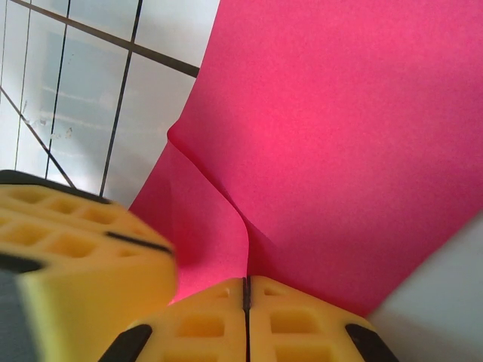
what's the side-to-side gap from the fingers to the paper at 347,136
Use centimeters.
About 2.5 cm to the right.
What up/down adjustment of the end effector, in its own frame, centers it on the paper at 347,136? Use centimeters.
It's 5.0 cm up.
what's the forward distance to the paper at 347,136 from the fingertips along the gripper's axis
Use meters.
Roughly 0.005 m ahead of the tips.
